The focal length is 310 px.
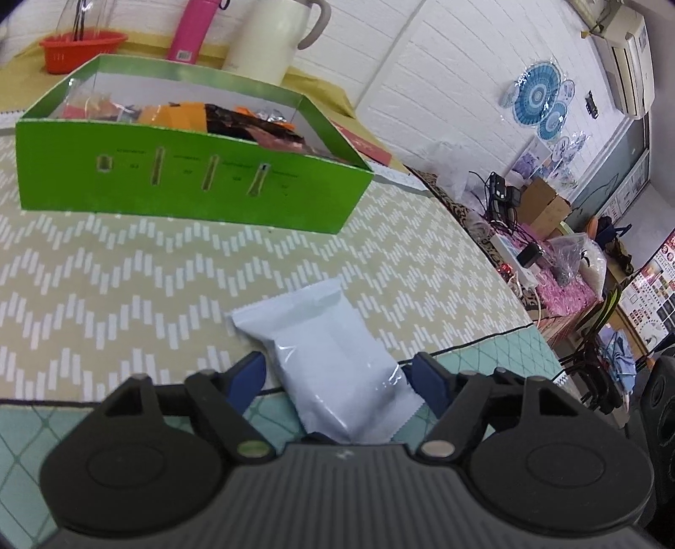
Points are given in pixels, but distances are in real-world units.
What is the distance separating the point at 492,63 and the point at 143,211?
3.531 feet

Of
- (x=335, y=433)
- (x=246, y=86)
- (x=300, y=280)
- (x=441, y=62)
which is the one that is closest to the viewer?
(x=335, y=433)

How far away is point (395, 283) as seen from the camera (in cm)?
28.0

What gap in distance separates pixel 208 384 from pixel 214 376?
0.014 meters

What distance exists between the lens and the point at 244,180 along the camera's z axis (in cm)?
20.3

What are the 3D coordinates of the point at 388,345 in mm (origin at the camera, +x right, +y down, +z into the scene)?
(29, 47, 223)

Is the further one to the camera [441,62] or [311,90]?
[441,62]

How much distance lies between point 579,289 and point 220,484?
1710mm

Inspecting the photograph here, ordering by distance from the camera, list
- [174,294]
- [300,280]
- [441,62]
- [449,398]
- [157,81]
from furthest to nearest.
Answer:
[441,62] → [157,81] → [300,280] → [174,294] → [449,398]

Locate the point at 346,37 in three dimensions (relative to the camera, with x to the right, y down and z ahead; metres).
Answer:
(-0.002, -0.583, 0.590)

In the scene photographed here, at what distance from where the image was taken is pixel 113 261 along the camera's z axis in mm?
152

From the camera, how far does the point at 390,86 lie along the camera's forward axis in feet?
2.436

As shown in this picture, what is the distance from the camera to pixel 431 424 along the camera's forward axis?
0.191 metres

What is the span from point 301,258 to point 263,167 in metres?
0.077

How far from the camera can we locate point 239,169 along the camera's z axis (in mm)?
195

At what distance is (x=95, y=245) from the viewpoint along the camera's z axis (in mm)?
150

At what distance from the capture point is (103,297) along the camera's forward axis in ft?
0.443

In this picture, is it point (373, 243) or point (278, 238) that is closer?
point (278, 238)

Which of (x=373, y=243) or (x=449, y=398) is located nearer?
(x=449, y=398)

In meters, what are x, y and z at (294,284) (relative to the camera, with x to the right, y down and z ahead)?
(-0.038, 0.002, 0.220)

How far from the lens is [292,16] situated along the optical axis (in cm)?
42.4

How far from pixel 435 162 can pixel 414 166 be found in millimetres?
77

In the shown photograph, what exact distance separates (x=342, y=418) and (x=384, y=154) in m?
0.535
